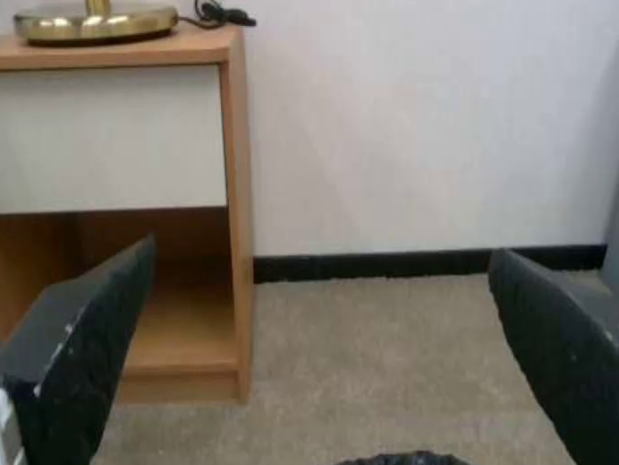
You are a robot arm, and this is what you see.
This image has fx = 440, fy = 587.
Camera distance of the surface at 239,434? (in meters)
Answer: 0.690 meters
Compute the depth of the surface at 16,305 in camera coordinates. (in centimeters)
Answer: 67.4 centimeters
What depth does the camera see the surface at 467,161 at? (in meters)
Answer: 0.965 meters
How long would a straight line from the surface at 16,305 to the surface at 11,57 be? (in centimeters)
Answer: 30.9 centimeters
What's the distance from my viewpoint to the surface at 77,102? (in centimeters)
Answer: 55.2 centimeters
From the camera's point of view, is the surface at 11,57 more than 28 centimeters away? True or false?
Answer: True
